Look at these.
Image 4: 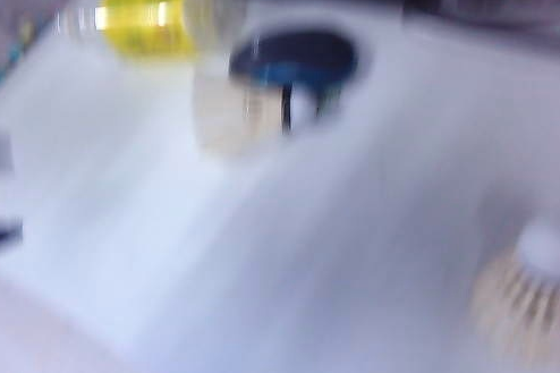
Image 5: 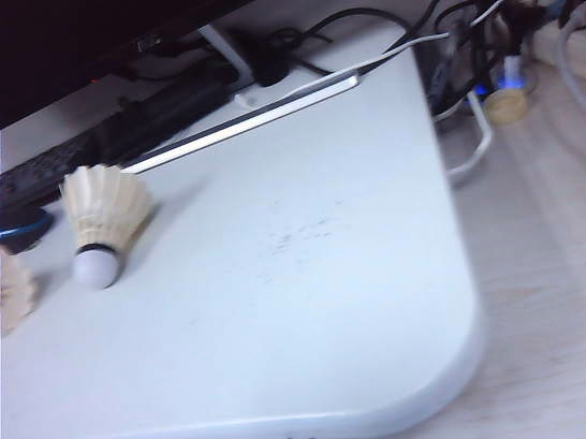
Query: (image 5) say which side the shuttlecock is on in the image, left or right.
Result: left
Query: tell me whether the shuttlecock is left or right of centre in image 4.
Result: right
